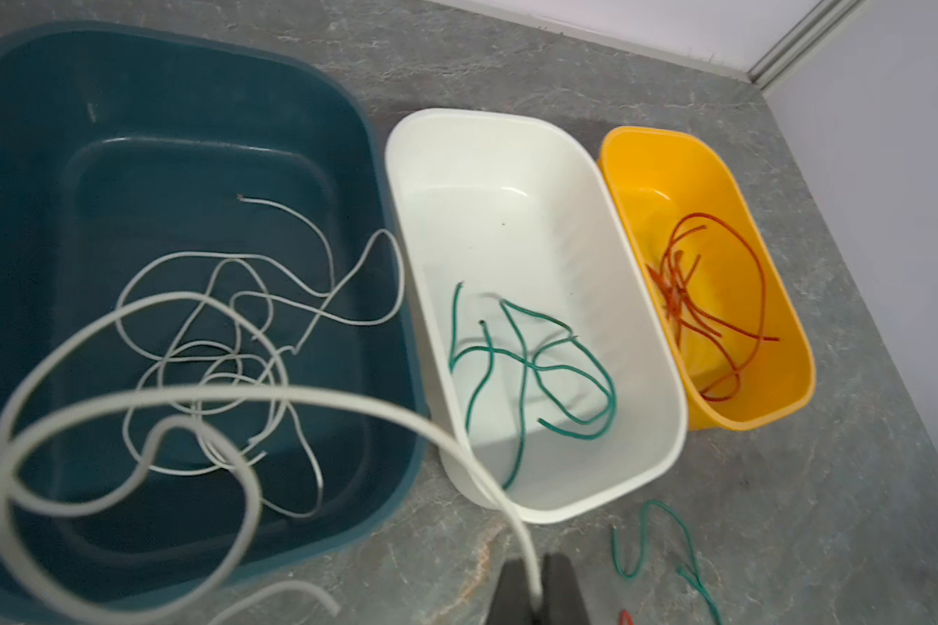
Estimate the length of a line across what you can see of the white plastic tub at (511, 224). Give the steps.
Real size ~ 24.4 cm
Edges: (450, 110), (596, 506)
Size in the image = sqrt((596 - 450)**2 + (506 - 110)**2) = 422 px
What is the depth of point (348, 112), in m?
0.278
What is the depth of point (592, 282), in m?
0.369
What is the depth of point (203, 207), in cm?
27.6
